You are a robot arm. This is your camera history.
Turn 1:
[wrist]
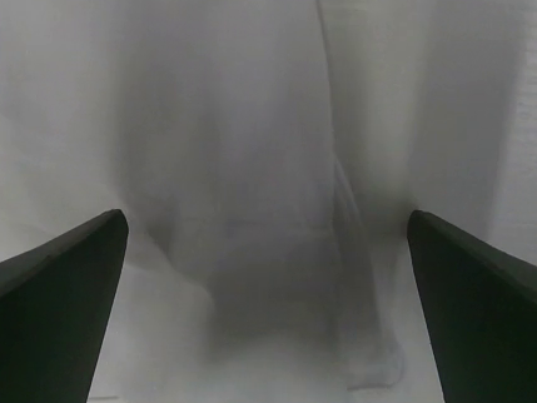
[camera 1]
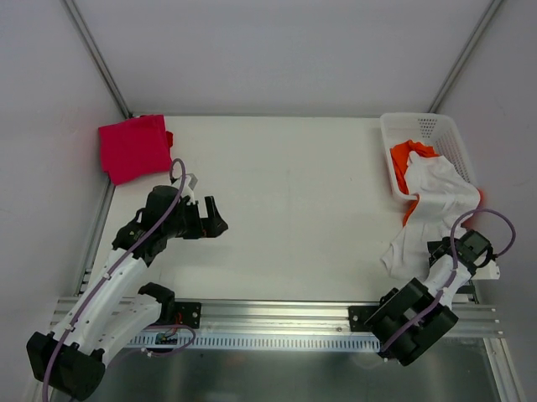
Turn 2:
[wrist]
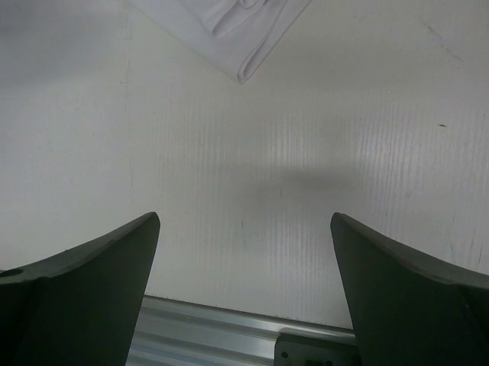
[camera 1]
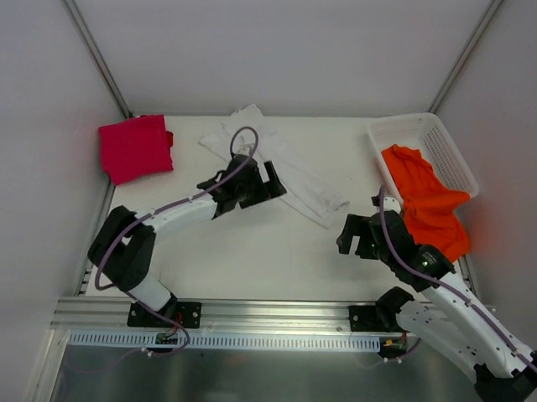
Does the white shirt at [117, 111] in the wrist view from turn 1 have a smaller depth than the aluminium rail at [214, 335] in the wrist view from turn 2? Yes.
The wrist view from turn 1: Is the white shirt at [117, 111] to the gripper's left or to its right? left
